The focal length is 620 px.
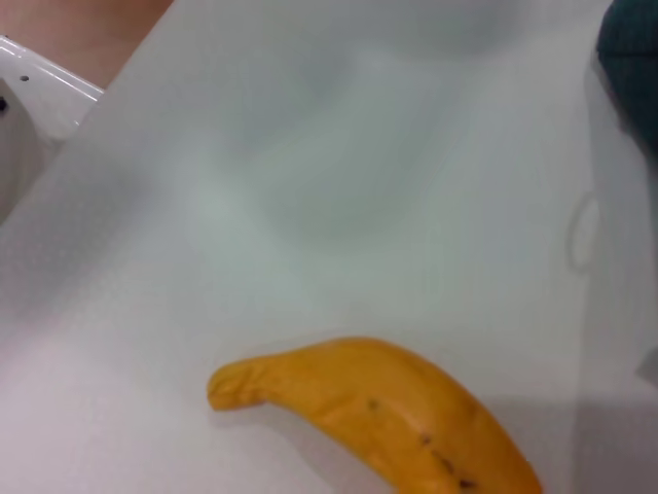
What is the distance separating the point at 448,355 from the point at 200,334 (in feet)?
0.293

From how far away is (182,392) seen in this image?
0.711 ft

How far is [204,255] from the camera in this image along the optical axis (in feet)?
0.759

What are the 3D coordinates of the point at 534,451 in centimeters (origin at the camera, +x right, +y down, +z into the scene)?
(6.8, 6.9, 21.6)

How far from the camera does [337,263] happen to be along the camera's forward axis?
0.763 feet

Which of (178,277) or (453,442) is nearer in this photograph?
(453,442)

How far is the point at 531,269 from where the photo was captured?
9.25 inches

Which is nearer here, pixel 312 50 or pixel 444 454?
pixel 444 454

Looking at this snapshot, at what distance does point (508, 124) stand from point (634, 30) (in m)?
0.055

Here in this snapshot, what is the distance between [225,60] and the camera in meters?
0.249

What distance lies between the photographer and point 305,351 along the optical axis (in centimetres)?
20.1

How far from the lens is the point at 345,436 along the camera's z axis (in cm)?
18.5

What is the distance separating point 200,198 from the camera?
9.31 inches

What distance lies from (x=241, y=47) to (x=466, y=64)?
92mm

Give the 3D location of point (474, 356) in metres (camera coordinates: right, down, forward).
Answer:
(0.050, 0.039, 0.225)

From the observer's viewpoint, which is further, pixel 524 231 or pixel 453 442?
pixel 524 231

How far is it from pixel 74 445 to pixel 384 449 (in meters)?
0.105

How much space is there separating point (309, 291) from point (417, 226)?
0.048m

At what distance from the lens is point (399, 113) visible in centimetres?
25.1

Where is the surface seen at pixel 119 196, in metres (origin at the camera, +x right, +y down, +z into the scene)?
(-0.080, -0.020, 0.232)

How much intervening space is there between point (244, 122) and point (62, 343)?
10.5 centimetres
